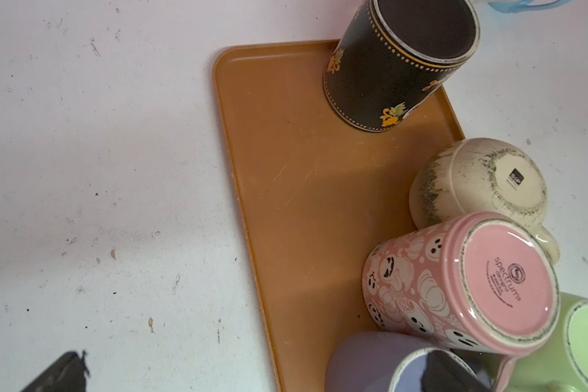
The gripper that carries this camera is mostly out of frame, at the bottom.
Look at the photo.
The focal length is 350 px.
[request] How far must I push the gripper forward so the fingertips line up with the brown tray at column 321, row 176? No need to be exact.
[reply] 25 cm.
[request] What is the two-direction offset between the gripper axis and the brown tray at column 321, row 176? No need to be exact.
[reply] 7 cm to the right, 7 cm down.
